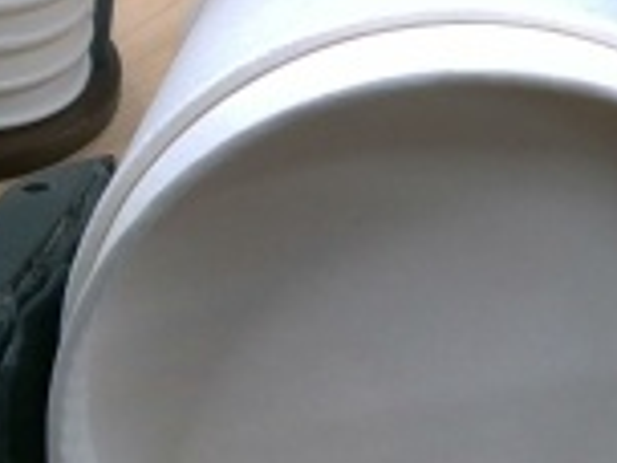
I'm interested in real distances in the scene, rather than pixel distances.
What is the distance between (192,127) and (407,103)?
1.6cm

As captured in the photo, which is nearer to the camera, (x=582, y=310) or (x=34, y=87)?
(x=582, y=310)

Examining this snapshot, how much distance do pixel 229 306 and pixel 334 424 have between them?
0.043 ft

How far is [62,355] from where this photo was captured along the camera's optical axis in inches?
2.77

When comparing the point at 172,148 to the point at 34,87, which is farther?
the point at 34,87

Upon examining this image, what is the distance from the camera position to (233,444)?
0.074m

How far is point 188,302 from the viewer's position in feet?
0.229

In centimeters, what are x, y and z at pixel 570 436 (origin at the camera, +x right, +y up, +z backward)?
(2.1, -1.7, -7.1)

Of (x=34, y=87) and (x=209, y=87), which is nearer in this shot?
(x=209, y=87)

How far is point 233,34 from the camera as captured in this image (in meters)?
0.075

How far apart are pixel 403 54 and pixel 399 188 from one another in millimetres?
10

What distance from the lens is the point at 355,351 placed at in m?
0.070

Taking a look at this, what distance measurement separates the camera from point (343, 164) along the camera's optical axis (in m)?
0.065

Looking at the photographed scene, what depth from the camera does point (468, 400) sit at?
7.1cm

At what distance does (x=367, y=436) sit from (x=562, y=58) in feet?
0.111

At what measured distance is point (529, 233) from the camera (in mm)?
66

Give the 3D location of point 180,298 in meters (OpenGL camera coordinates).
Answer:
(-0.010, -0.005, -0.070)

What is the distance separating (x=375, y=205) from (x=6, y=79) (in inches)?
9.20

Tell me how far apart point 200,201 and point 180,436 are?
0.82 inches

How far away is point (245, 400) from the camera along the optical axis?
0.072m

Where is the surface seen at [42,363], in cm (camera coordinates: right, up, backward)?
(-2.4, -1.2, -8.0)
